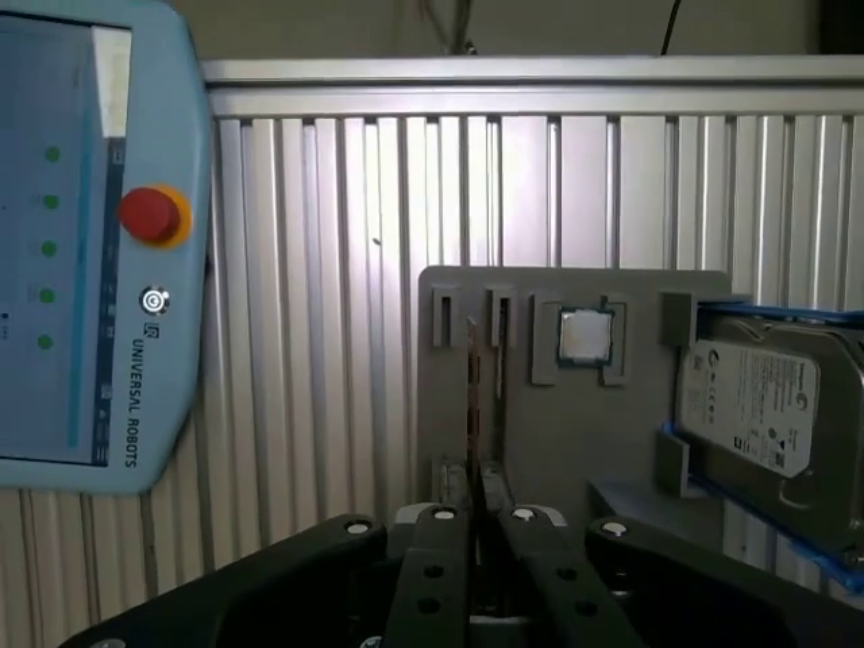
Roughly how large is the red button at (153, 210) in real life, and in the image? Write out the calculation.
True span ≈ 2.9 cm
Edge pixels: (130, 234), (167, 197)
Span in the image = √((167 - 130)² + (234 - 197)²) = 52 px
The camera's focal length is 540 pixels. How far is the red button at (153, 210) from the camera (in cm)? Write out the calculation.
Depth = focal length · true span / span in the image = 540 · 2.9 / 52 = 30.1 cm
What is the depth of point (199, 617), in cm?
8.0
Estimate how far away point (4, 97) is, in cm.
30.5
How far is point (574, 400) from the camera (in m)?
0.354
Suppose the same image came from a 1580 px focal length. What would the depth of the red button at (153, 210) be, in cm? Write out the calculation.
Depth = focal length · true span / span in the image = 1580 · 2.9 / 52 = 88.1 cm
